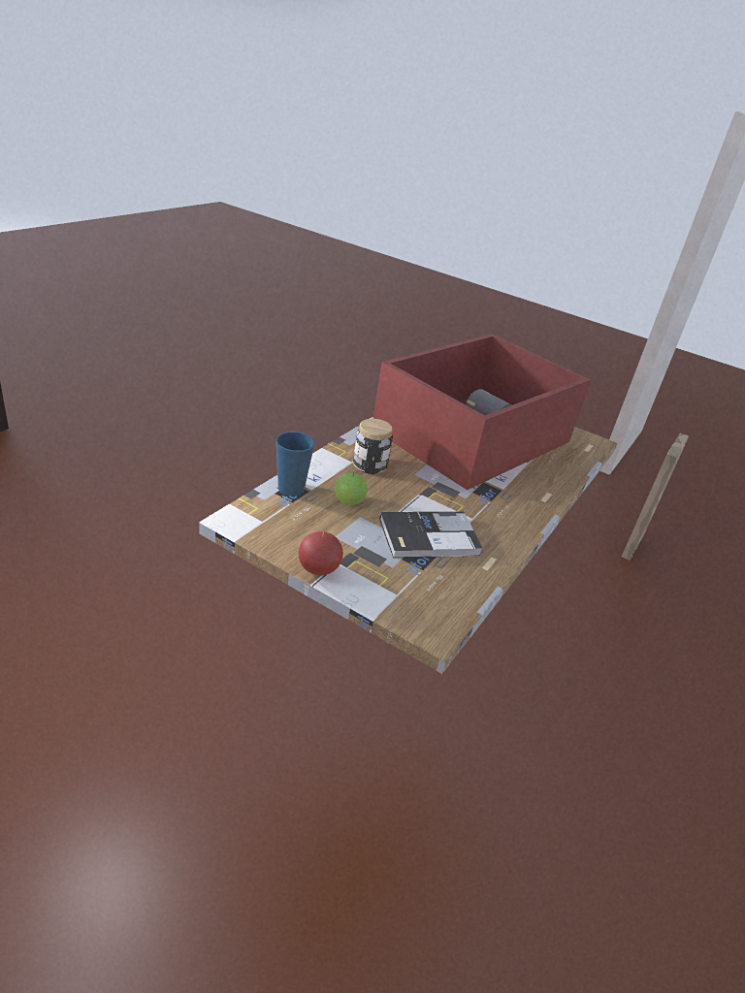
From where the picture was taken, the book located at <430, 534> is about 128 cm away.
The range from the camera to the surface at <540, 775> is 192 cm.
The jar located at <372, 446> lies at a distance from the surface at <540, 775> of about 112 cm.
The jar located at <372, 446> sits 142 cm from the camera.
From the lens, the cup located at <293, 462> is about 130 cm away.
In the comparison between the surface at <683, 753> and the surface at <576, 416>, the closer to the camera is the surface at <576, 416>.
